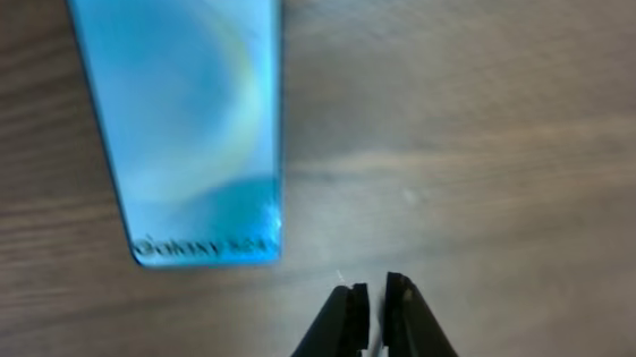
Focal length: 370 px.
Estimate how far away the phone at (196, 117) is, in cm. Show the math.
Physical size: about 7.5 cm
Edges: (96, 118), (279, 117)
Apparent size = sqrt((279 - 96)^2 + (118 - 117)^2) = 183 px
Distance = focal length * physical size / apparent size = 370 * 7.5 / 183 = 15.2 cm
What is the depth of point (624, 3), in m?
0.179
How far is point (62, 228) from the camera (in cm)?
18.3
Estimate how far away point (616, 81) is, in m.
0.200
